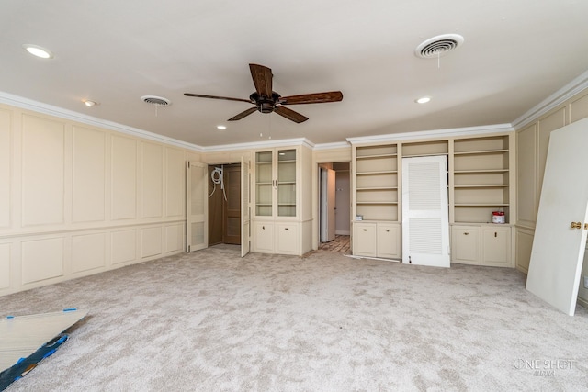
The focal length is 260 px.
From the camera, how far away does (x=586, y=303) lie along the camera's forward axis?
2703 mm

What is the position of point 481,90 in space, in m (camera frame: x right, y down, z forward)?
(2.20, -1.24, 3.00)

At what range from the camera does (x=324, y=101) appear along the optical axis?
2.45 metres

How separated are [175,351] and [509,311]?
128 inches

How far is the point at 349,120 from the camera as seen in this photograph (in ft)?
13.6

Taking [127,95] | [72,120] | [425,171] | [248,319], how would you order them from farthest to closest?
[425,171]
[72,120]
[127,95]
[248,319]

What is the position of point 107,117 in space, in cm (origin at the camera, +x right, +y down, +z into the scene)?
(-290, -122, 396)

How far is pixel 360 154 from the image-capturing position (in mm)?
5613

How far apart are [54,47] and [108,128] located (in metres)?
2.41

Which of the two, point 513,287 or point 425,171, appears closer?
point 513,287

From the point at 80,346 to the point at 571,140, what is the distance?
17.2 ft

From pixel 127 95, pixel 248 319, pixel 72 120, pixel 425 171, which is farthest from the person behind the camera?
pixel 425 171

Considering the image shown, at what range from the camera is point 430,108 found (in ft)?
11.8

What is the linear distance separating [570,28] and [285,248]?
4865 mm

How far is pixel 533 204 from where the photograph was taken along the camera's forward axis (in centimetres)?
378

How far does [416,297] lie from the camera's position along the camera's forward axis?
3055 millimetres

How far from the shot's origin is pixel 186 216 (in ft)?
18.9

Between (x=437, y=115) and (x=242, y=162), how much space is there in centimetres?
357

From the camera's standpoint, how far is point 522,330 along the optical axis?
2.29 m

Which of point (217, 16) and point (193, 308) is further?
point (193, 308)

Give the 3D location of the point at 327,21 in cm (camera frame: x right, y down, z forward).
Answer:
(24, -125, 184)

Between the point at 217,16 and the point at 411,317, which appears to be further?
the point at 411,317

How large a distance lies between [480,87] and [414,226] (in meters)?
2.57
